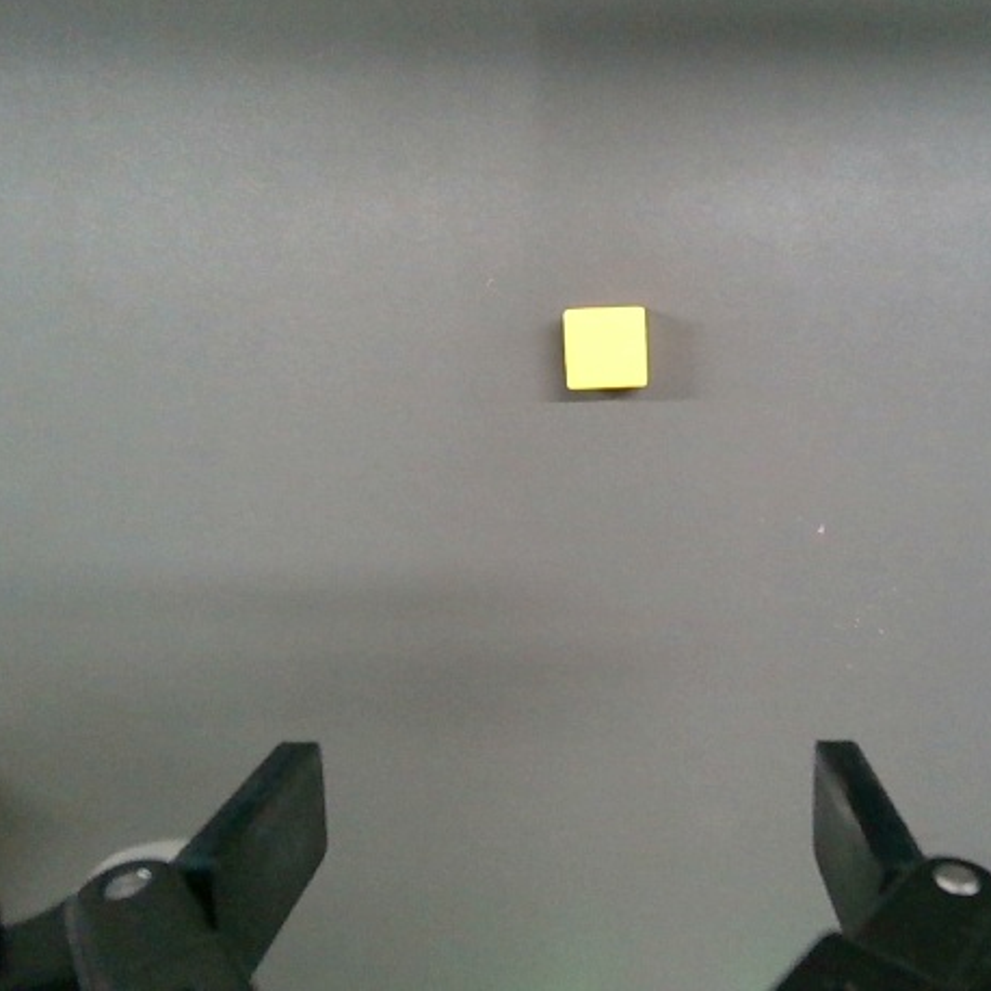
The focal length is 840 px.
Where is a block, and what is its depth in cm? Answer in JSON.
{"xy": [604, 336], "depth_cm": 51.4}
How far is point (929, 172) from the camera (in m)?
0.542
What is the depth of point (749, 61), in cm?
53.6
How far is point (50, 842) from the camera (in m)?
0.656
